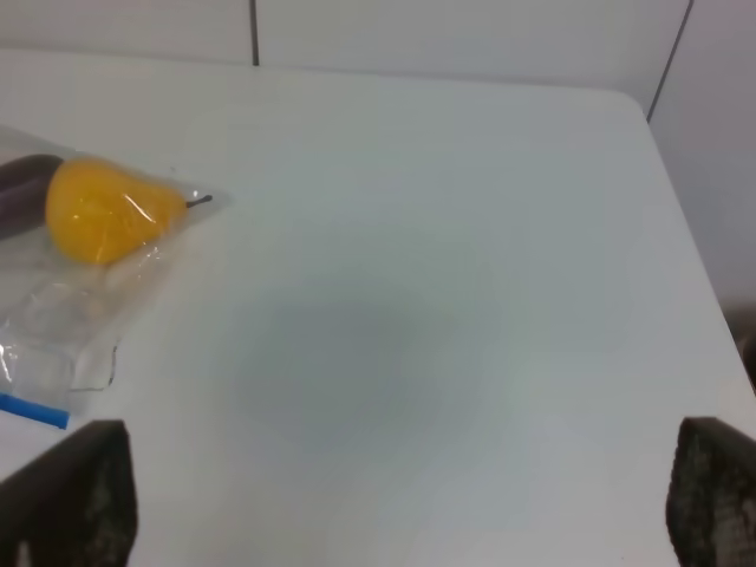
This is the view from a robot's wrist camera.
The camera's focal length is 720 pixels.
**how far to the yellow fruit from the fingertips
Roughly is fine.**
43 centimetres from the fingertips.

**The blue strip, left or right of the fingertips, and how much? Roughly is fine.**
Looks like 21 centimetres left.

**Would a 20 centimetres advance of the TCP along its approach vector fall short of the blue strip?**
yep

